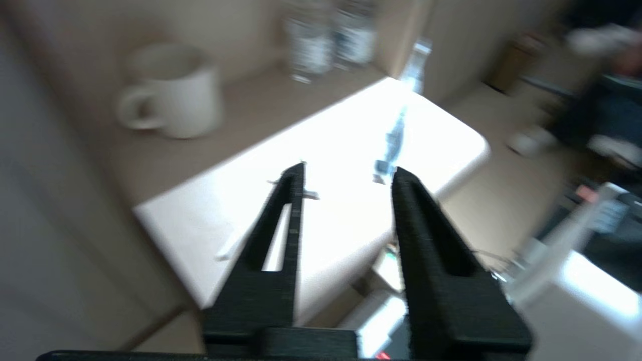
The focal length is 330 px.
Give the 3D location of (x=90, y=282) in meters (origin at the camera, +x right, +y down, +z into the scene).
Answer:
(-0.489, 0.201, 0.685)

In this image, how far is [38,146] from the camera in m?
0.438

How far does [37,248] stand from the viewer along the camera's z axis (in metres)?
0.546

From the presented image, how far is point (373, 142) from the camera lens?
1.530 ft

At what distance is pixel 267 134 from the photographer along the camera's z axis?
0.457 m

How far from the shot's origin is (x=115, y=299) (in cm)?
78.1

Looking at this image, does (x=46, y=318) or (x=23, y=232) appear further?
(x=46, y=318)

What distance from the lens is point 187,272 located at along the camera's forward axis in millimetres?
335

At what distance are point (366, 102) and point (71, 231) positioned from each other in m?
0.557

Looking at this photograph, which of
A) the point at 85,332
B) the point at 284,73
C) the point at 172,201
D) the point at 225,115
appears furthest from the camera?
the point at 85,332

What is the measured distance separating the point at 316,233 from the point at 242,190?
0.104 meters

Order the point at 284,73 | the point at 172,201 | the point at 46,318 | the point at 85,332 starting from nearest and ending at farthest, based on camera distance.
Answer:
the point at 172,201 < the point at 284,73 < the point at 46,318 < the point at 85,332

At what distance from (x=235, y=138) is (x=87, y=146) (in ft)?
0.711

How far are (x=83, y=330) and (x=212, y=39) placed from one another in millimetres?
758

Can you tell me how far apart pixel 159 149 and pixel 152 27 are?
15.9 centimetres

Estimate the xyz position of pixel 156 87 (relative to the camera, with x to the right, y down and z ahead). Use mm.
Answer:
(-205, -122, 402)

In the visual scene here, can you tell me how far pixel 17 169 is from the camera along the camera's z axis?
440mm

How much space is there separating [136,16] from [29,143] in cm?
22.1

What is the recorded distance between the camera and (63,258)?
0.598 meters

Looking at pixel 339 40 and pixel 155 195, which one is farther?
pixel 339 40

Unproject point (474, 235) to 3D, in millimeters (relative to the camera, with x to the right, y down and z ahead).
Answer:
(587, 189, 1263)

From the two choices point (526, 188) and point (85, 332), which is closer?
point (85, 332)

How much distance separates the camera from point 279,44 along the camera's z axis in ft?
1.844
